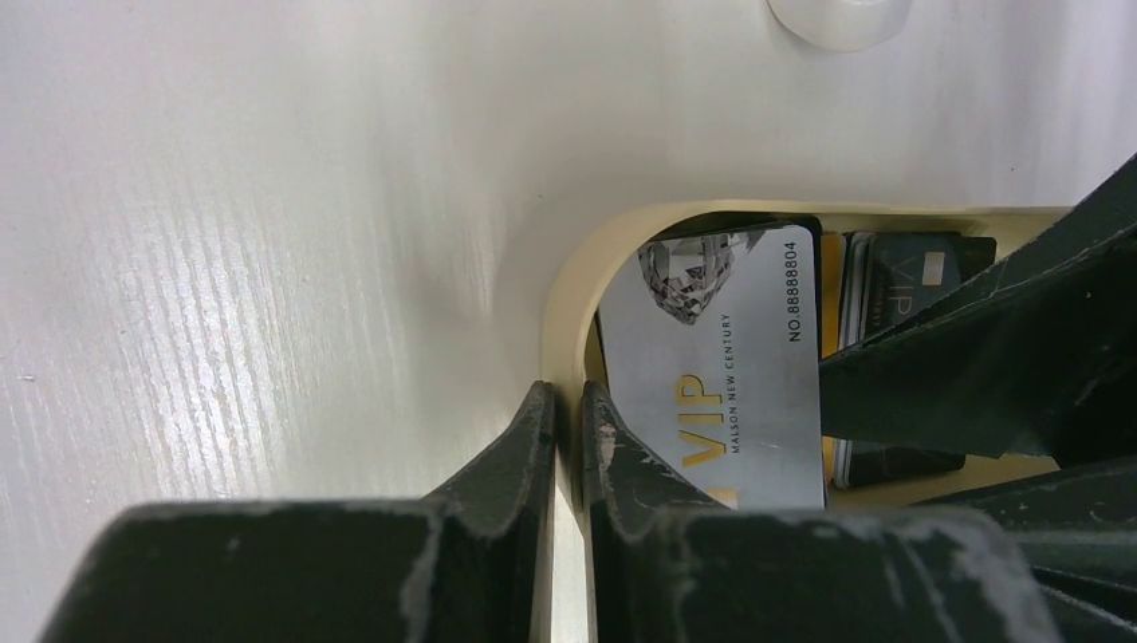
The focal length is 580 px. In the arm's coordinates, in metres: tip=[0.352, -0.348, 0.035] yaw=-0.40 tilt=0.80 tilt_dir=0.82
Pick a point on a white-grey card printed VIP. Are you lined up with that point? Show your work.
White-grey card printed VIP: pixel (708, 304)
Spot straight below the gripper: (545, 376)
Error right in the picture ≈ 0.032 m
Error up in the picture ≈ 0.023 m
Picture right, in the arm's axes = (cos(yaw), sin(yaw)) = (cos(-0.40), sin(-0.40)) = (0.921, -0.389)
Picture up, in the arm's axes = (-sin(yaw), cos(yaw)) = (0.389, 0.921)
Move = error right × picture right + error up × picture up = 0.032 × (0.921, -0.389) + 0.023 × (0.389, 0.921) = (0.038, 0.009) m
Target = tip + move = (0.352, -0.348) + (0.038, 0.009) = (0.390, -0.339) m
Length of the move = √(0.038² + 0.009²) = 0.039 m
Lined up (within 0.02 m)? 0.039 ≥ 0.02, so no
